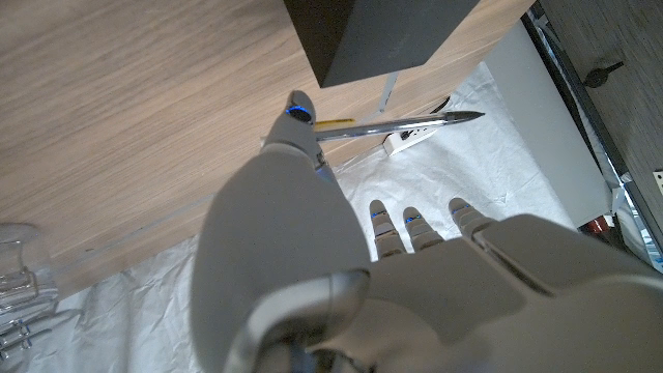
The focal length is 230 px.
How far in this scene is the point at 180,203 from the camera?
42.8cm

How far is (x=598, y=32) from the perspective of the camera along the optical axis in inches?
45.80

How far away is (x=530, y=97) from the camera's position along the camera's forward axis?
1432 millimetres

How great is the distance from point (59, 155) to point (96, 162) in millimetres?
28

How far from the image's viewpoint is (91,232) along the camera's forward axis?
367 millimetres

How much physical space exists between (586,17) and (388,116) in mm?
1526

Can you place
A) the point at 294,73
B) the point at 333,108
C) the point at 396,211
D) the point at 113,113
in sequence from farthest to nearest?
the point at 396,211
the point at 333,108
the point at 294,73
the point at 113,113

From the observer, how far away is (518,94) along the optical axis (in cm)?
143.8

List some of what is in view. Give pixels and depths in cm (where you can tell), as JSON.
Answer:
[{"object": "slim silver pen", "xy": [408, 125]}, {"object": "black box", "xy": [378, 37], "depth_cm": 11.5}]

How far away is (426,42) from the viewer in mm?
138

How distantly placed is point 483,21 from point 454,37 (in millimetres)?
40

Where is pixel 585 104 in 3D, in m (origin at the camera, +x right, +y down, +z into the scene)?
(1.468, -0.501, 1.330)

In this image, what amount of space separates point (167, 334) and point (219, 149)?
2.215ft

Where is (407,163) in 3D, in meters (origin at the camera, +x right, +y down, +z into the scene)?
(0.232, -0.099, 0.710)

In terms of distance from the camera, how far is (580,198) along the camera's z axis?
137.7cm

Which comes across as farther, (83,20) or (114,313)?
(114,313)

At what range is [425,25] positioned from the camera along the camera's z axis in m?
0.121

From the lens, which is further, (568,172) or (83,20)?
(568,172)
